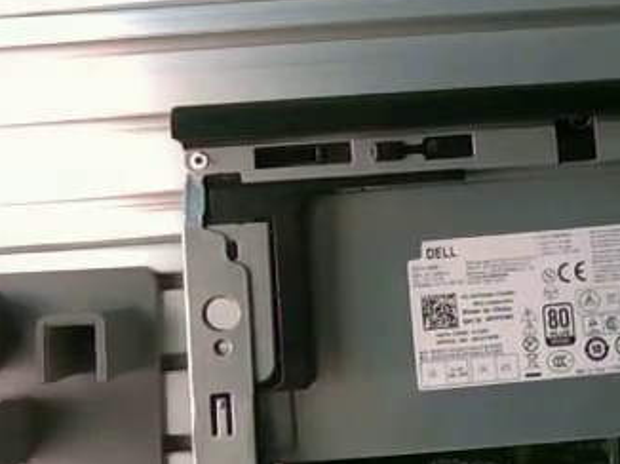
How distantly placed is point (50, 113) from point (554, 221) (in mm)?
279

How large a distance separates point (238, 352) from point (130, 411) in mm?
197

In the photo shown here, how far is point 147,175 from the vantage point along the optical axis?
15.35 inches

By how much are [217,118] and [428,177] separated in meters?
0.06

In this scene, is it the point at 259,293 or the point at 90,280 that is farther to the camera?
the point at 90,280

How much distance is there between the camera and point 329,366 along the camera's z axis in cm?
21.6

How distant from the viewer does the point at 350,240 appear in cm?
21.6

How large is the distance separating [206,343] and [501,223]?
88mm

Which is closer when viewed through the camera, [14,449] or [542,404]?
[542,404]

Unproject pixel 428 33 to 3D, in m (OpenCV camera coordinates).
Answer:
(0.060, -0.101, 0.374)

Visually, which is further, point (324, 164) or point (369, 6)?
point (369, 6)

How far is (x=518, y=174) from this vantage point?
8.25 inches

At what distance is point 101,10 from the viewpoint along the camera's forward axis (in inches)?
15.57

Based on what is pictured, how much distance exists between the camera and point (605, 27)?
0.36 metres

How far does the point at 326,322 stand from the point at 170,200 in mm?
191

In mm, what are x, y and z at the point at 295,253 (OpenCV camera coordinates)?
(-3, 6, 210)

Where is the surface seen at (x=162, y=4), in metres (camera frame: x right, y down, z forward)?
(-0.073, -0.115, 0.392)

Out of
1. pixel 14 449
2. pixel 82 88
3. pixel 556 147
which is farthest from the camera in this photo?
pixel 82 88

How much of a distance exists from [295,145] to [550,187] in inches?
2.89

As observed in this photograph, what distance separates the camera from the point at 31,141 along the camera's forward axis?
1.305 ft

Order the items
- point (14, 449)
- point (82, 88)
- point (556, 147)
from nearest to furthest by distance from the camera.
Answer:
point (556, 147) < point (14, 449) < point (82, 88)

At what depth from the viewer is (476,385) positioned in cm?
21.1

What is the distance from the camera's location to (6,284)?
393 millimetres
